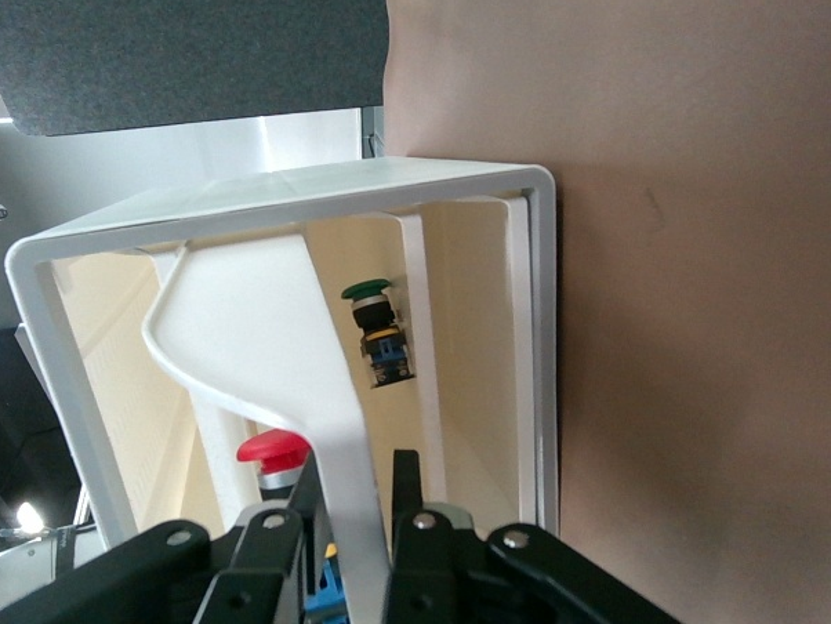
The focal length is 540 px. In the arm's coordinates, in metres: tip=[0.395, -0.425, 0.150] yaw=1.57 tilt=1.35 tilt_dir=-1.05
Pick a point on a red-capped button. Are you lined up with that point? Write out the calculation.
Red-capped button: at (280, 450)
Going straight down, the gripper lands at: (771, 399)
Offset right in the picture ≈ -0.030 m
Offset up in the picture ≈ -0.004 m
Picture right, in the arm's axes = (cos(yaw), sin(yaw)) = (cos(1.57), sin(1.57)) = (0.001, 1.000)
Picture up, in the arm's axes = (-sin(yaw), cos(yaw)) = (-1.000, 0.001)
Move = offset right × picture right + offset up × picture up = -0.030 × (0.001, 1.000) + (-0.004) × (-1.000, 0.001) = (0.004, -0.030) m
Goal = tip + move = (0.395, -0.425) + (0.004, -0.030) = (0.399, -0.455) m
Length of the move = √(0.004² + (-0.030)²) = 0.030 m
Lined up (within 0.02 m)? 0.030 ≥ 0.02, so no
